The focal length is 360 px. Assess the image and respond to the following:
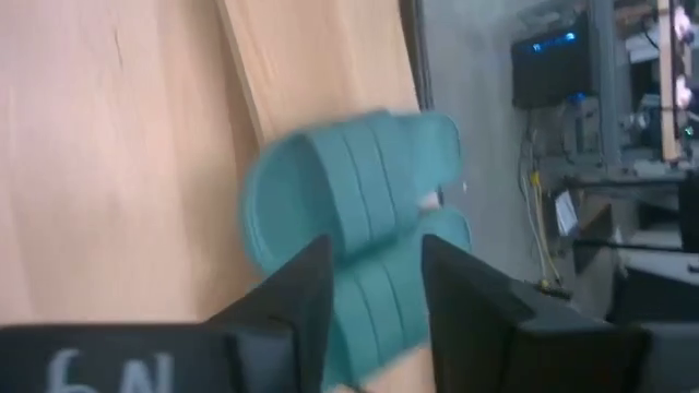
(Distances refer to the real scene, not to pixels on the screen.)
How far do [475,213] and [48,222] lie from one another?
6.693 ft

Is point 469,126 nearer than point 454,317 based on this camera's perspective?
No

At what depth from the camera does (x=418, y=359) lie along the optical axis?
1.503ft

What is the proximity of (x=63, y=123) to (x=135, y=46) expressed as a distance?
0.074 m

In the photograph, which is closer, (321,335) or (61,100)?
(321,335)

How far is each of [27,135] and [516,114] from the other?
2578 mm

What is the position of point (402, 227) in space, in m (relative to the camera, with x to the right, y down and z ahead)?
(0.040, 0.026, 0.277)

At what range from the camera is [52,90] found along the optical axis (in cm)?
22.3

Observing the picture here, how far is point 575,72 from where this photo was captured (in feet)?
7.098

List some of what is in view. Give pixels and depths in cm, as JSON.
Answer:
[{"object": "teal slides", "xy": [350, 207], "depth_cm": 24.8}]

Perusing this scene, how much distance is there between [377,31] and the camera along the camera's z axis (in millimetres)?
354

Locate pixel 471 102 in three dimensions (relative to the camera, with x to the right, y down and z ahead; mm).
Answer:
(690, -528, 2022)

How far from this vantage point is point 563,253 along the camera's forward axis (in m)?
2.808

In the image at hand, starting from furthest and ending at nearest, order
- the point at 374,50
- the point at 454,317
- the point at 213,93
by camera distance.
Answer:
1. the point at 374,50
2. the point at 213,93
3. the point at 454,317

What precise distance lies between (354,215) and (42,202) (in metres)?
0.198

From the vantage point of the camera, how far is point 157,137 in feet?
0.862

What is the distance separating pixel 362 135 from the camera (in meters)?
0.269

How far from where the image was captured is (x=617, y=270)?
129.34 inches
